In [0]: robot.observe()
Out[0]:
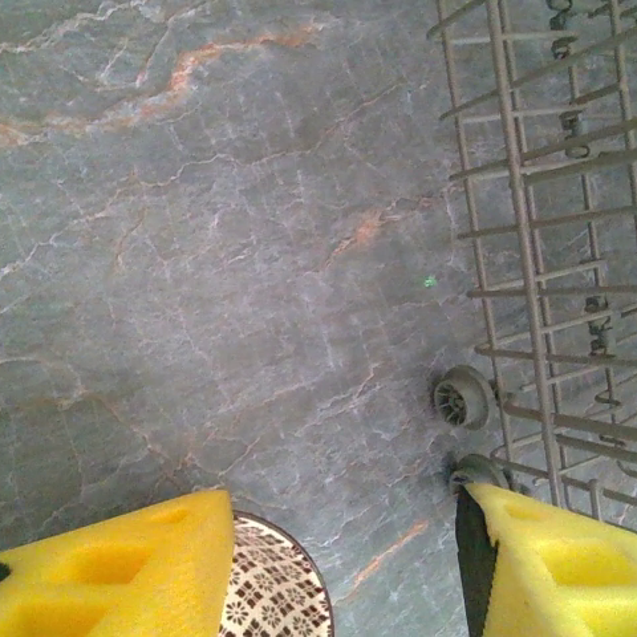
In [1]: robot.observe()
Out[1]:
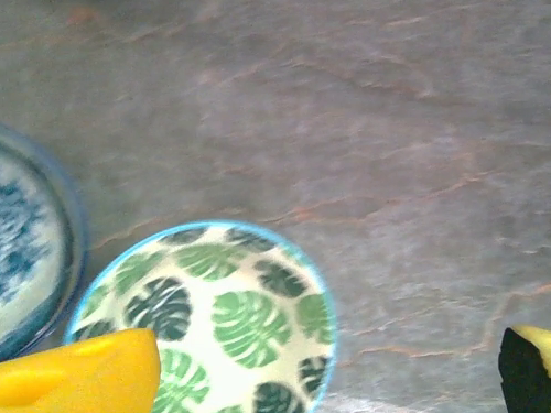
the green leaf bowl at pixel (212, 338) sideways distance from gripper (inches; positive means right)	-2.5
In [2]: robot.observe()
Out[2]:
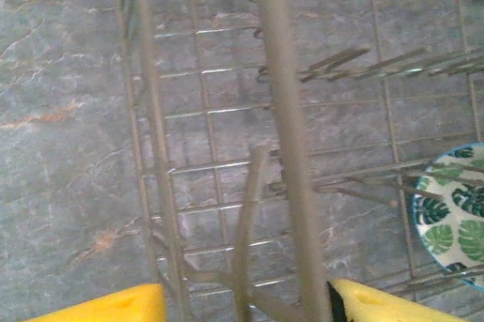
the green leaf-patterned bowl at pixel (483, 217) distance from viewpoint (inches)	13.5
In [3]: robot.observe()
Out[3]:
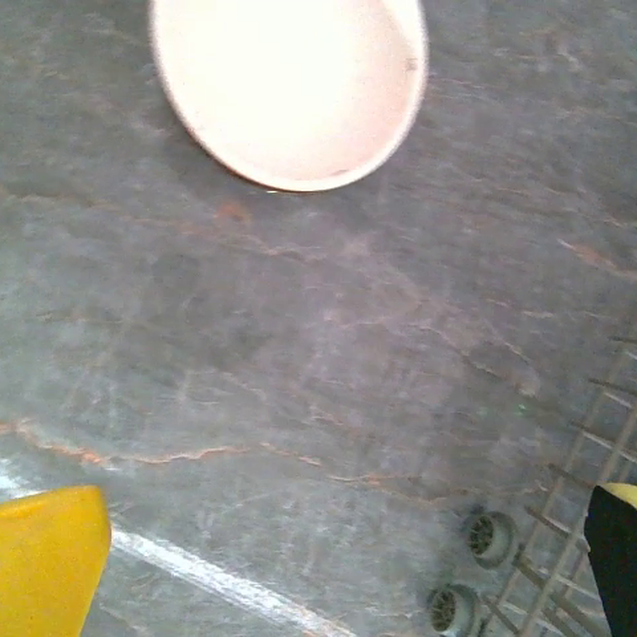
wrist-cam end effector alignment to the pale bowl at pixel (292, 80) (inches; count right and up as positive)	-1.0, 2.6
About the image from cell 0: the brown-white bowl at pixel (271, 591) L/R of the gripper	left
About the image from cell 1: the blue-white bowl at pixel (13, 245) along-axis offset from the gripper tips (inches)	4.8
